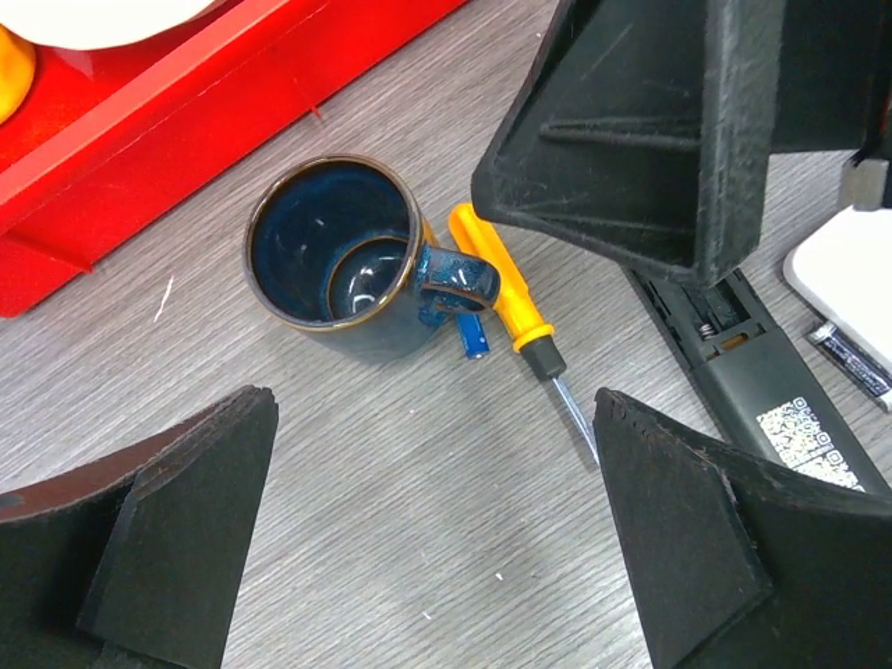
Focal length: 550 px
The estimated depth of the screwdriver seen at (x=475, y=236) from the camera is 24.0 centimeters.
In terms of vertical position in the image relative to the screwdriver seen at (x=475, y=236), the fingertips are further down.
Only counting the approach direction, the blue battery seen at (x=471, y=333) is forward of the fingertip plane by 7.1 centimeters.
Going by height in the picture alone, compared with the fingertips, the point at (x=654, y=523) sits lower.
